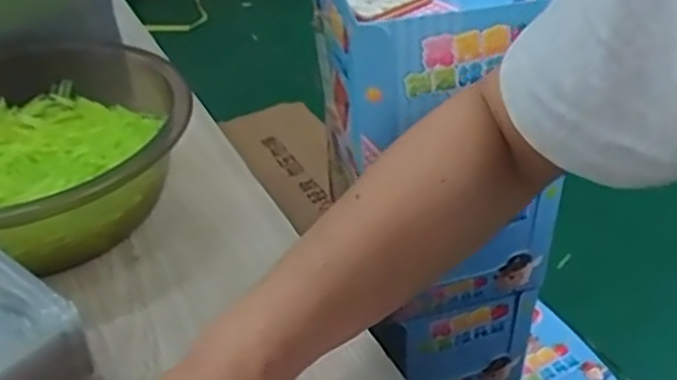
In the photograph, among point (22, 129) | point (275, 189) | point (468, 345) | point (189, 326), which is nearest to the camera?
point (189, 326)

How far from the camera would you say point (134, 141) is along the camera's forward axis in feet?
1.772

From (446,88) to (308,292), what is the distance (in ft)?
0.688

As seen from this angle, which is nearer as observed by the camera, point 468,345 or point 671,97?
point 671,97

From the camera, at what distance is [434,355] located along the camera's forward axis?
0.635m

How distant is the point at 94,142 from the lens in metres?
0.541

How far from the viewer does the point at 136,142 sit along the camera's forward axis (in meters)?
0.540

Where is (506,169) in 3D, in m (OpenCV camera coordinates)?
(0.089, -0.011, 0.385)

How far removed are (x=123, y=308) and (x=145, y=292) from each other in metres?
0.017

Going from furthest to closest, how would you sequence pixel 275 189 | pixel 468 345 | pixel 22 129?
pixel 275 189 > pixel 468 345 > pixel 22 129

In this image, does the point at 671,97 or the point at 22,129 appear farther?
the point at 22,129

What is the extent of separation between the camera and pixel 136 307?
450 mm

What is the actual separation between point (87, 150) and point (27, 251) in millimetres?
110

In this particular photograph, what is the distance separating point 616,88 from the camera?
29.1cm

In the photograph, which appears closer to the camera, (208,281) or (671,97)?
(671,97)

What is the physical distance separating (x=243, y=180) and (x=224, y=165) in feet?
0.063

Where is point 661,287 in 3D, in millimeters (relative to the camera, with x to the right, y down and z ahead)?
(531, 160, 1180)

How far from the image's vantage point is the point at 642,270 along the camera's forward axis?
1.169 metres

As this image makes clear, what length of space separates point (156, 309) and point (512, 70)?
255 mm

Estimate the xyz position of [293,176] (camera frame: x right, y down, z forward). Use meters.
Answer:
(-0.069, -0.020, 1.129)

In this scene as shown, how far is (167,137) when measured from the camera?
1.531 feet

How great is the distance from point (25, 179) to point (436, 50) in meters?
0.300

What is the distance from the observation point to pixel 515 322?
0.642 m
